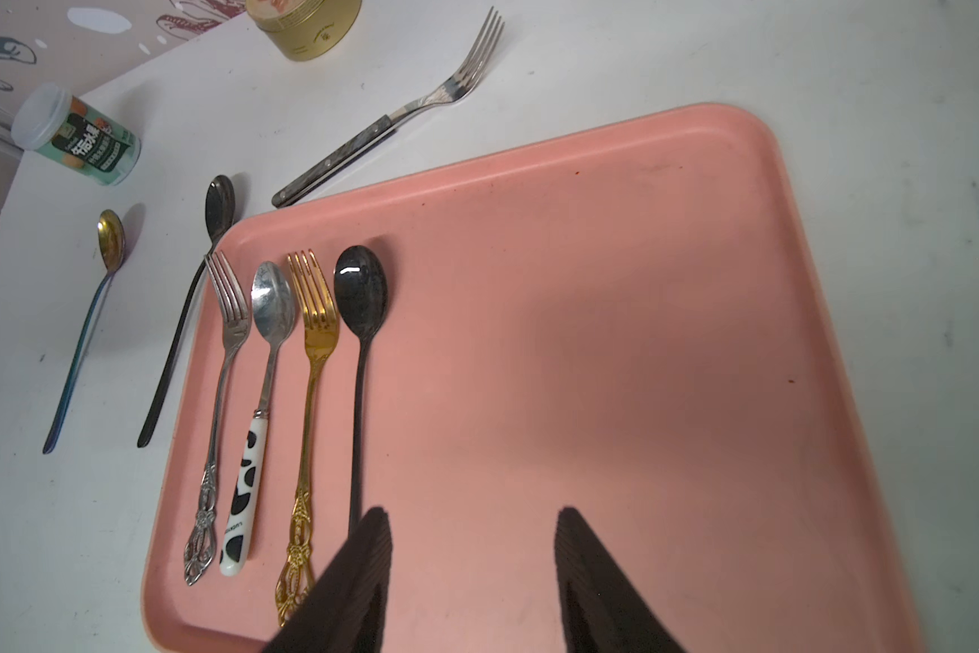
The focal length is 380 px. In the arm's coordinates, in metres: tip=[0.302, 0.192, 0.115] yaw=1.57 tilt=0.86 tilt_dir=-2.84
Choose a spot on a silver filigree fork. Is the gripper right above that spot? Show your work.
Silver filigree fork: at (201, 546)
Where the gripper would land: (539, 493)
Gap right in the image: about -0.218 m
Gap up in the image: about -0.036 m
Image right, in the arm's axes = (cos(yaw), sin(yaw)) = (cos(1.57), sin(1.57)) = (0.001, 1.000)
Image up, in the arm's axes = (-sin(yaw), cos(yaw)) = (-1.000, 0.001)
Move = gap right * image right + gap up * image up = -0.218 * (0.001, 1.000) + (-0.036) * (-1.000, 0.001) = (0.036, -0.218) m
New position = tip + move = (0.302, 0.192) + (0.036, -0.218) = (0.338, -0.026) m
Distance to move = sqrt(0.036^2 + (-0.218)^2) = 0.221 m
Lined up (within 0.02 m)? 0.221 >= 0.02, so no
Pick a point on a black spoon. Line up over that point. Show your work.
Black spoon: at (219, 192)
Where the gripper would land: (539, 493)
Gap right in the image: about -0.253 m
Gap up in the image: about 0.210 m
Image right, in the arm's axes = (cos(yaw), sin(yaw)) = (cos(1.57), sin(1.57)) = (0.001, 1.000)
Image up, in the arm's axes = (-sin(yaw), cos(yaw)) = (-1.000, 0.001)
Move = gap right * image right + gap up * image up = -0.253 * (0.001, 1.000) + 0.210 * (-1.000, 0.001) = (-0.210, -0.253) m
New position = tip + move = (0.302, 0.192) + (-0.210, -0.253) = (0.092, -0.061) m
Distance to move = sqrt((-0.210)^2 + (-0.253)^2) = 0.329 m
Lined up already (within 0.02 m)? 0.329 >= 0.02, so no
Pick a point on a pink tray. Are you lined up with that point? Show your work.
Pink tray: at (605, 363)
Where the gripper would land: (539, 493)
Gap right in the image: about 0.038 m
Gap up in the image: about 0.058 m
Image right, in the arm's axes = (cos(yaw), sin(yaw)) = (cos(1.57), sin(1.57)) = (0.001, 1.000)
Image up, in the arm's axes = (-sin(yaw), cos(yaw)) = (-1.000, 0.001)
Move = gap right * image right + gap up * image up = 0.038 * (0.001, 1.000) + 0.058 * (-1.000, 0.001) = (-0.058, 0.038) m
New position = tip + move = (0.302, 0.192) + (-0.058, 0.038) = (0.244, 0.230) m
Distance to move = sqrt((-0.058)^2 + 0.038^2) = 0.069 m
Lined up (within 0.02 m)? 0.069 >= 0.02, so no
